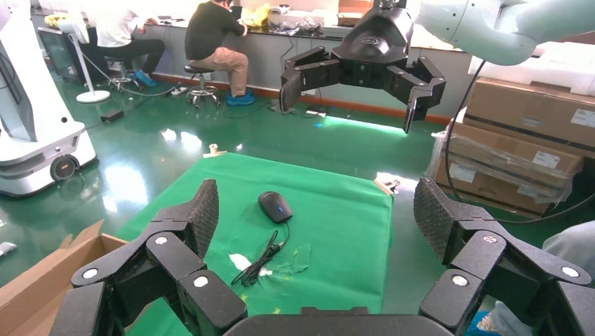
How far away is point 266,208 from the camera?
2.445 feet

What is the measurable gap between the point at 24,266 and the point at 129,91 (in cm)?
268.0

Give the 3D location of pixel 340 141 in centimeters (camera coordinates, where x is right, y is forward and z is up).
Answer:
(37.6, 272.1, 26.6)

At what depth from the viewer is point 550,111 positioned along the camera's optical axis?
5.318ft

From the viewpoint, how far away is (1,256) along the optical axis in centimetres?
155.1

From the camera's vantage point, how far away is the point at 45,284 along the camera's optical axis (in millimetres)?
542

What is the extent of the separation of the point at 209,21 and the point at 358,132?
175.6 cm

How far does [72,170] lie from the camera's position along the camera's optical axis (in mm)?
2115

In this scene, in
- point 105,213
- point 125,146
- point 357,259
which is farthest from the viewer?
point 125,146

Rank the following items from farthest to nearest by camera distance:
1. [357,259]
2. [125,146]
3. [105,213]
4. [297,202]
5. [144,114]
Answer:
[144,114]
[125,146]
[105,213]
[297,202]
[357,259]

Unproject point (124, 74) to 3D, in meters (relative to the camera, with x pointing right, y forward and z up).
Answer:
(-2.202, 3.841, 1.235)

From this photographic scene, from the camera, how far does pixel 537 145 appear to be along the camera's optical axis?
1.691 metres

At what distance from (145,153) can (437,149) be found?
221.2cm

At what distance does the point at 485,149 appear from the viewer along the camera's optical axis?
6.004ft

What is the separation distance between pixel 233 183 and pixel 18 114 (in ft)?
6.441

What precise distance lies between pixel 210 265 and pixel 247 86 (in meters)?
3.331

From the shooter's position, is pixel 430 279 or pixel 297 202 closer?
pixel 297 202

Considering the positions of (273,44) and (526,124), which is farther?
(273,44)

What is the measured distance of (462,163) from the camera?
1935 millimetres

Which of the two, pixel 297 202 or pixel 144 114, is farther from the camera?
pixel 144 114

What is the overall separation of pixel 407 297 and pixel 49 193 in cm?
228.0

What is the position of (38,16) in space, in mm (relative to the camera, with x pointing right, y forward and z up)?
(-3161, 3686, 1884)

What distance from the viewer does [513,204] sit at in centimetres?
191.1
